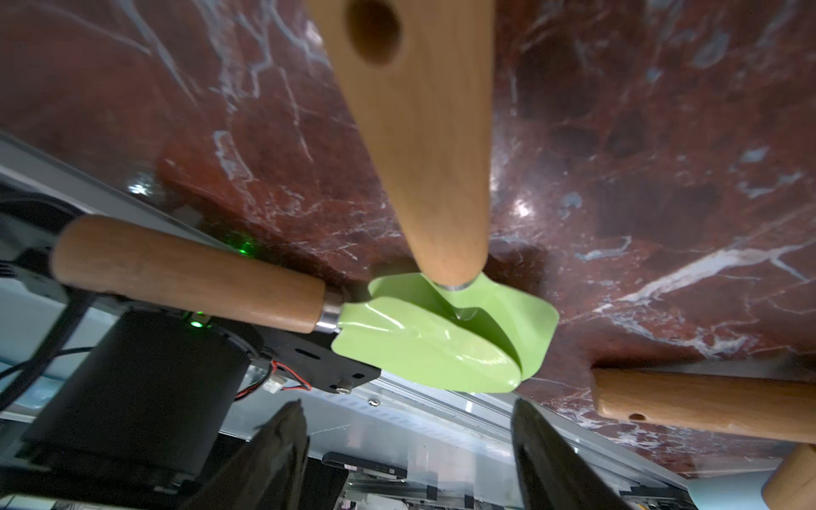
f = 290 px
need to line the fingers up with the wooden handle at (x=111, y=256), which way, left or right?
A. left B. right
A
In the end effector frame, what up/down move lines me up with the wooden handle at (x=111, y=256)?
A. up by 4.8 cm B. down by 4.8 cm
A
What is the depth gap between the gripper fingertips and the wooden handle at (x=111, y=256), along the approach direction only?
1.6 cm
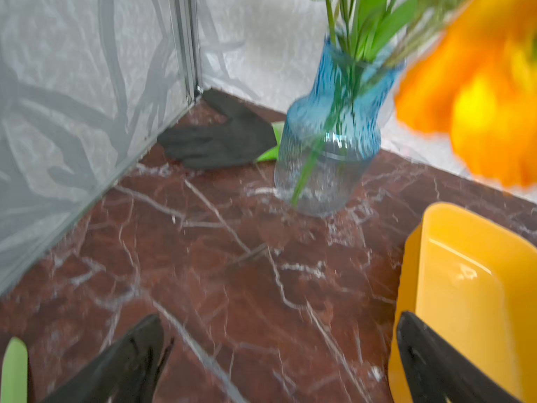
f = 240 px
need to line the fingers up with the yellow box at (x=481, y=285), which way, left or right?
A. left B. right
B
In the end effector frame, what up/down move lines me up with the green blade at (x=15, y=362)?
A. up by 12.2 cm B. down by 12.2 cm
B
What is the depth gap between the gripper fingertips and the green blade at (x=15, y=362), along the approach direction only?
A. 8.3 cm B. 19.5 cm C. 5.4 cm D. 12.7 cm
C
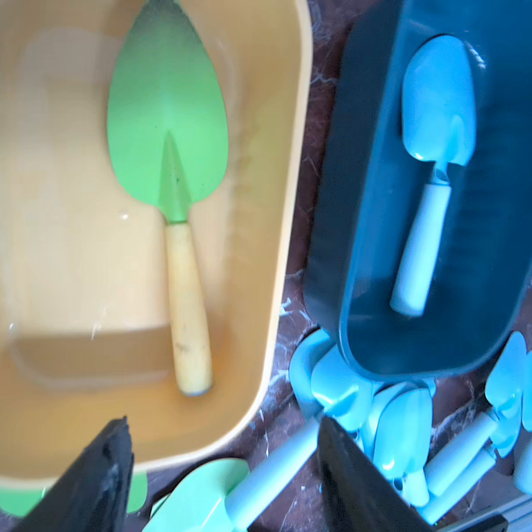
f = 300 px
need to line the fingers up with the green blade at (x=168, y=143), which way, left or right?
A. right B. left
B
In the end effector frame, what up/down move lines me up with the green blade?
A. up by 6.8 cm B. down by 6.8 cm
A
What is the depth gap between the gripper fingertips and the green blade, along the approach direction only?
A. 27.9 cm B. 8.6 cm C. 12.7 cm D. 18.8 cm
C
